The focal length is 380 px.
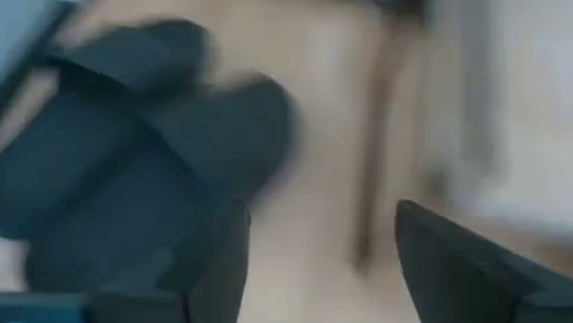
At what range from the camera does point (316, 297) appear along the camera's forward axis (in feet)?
0.923

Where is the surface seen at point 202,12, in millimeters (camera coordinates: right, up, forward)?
(-91, 162, 415)

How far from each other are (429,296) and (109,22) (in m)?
0.418

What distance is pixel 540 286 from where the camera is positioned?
0.063m

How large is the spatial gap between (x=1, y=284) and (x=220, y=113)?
0.200 metres

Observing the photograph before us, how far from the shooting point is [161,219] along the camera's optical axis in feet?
0.895

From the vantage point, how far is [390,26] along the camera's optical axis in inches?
16.77

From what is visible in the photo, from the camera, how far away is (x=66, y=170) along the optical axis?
11.24 inches

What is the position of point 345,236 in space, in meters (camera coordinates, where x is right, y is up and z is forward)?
(0.048, -0.061, 0.306)

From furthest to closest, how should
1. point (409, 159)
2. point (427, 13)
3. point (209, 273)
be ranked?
1. point (427, 13)
2. point (409, 159)
3. point (209, 273)

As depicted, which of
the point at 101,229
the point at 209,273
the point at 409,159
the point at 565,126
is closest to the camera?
the point at 209,273

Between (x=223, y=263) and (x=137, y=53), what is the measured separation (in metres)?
0.275

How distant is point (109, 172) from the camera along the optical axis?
291 millimetres

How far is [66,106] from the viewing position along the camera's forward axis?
309mm

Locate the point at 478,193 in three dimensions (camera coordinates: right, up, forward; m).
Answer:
(0.082, -0.014, 0.162)

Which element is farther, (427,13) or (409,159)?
(427,13)

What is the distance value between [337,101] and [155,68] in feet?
0.552

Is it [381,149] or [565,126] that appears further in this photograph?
[381,149]

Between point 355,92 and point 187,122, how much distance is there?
173mm

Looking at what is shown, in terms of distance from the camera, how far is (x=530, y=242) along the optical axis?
0.314 metres

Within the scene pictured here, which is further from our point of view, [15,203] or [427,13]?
[427,13]

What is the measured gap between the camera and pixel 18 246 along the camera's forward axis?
282 mm

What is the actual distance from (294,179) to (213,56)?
0.512ft
